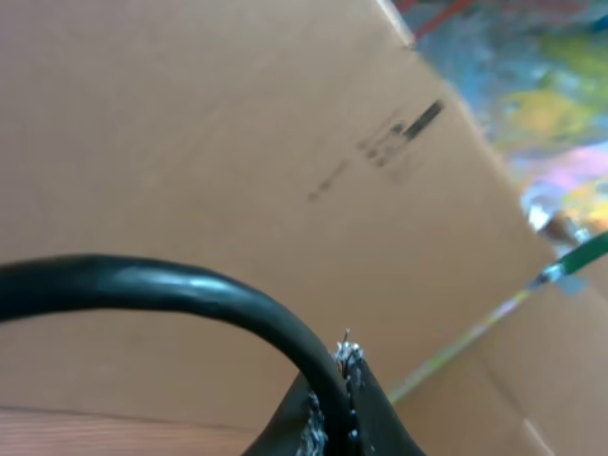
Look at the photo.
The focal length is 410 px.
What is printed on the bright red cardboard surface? The cardboard is brown, with dark printed markings.
In this image, which is closer: the surface at x=32, y=327 or the cardboard box at x=188, y=127? cardboard box at x=188, y=127
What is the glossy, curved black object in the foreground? A black cable or tube.
What's the depth to the surface at x=88, y=127 in centimeters? Number only. 44
Taking depth into account, what's the distance between the surface at x=380, y=260 and the surface at x=32, y=327 in centimeters? Number only. 51
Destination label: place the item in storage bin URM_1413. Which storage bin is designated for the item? The item should be placed in storage bin URM_1413.
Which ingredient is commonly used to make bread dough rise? Yeast.
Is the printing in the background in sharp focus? No, it is blurred.
